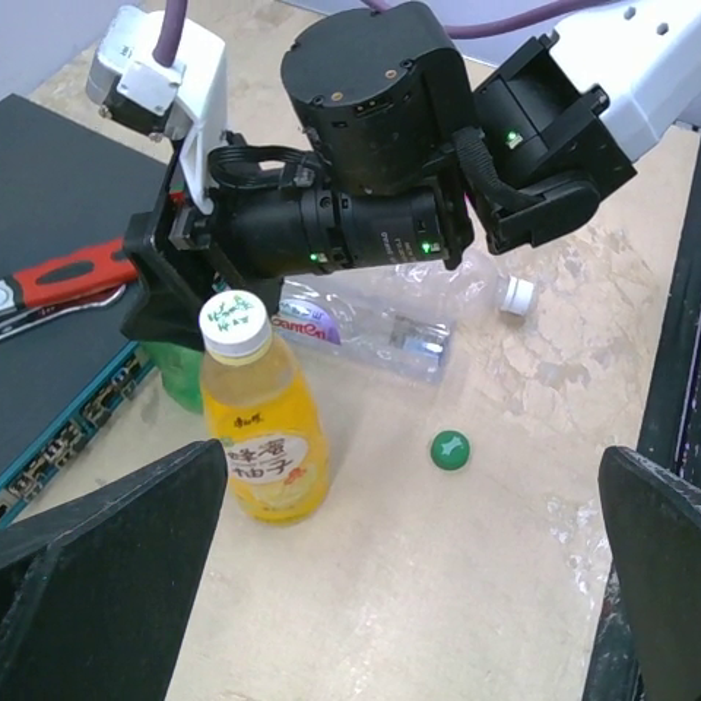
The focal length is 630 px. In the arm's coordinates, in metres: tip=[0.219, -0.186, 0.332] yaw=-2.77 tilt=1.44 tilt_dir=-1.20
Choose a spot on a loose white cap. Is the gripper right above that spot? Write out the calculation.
Loose white cap: at (520, 297)
Where the gripper would land: (396, 665)
Gap right in the image ~ 0.094 m
Gap up in the image ~ 0.288 m
Image right, in the arm's axes = (cos(yaw), sin(yaw)) = (cos(-2.77), sin(-2.77)) = (-0.932, -0.363)
Image up, in the arm's axes = (-sin(yaw), cos(yaw)) = (0.363, -0.932)
Move = gap right * image right + gap up * image up = 0.094 * (-0.932, -0.363) + 0.288 * (0.363, -0.932) = (0.017, -0.303) m
Target = tip + move = (0.219, -0.186) + (0.017, -0.303) = (0.236, -0.489) m
Distance to move = sqrt(0.017**2 + (-0.303)**2) = 0.303 m
Lined up (within 0.02 m)? 0.303 >= 0.02, so no
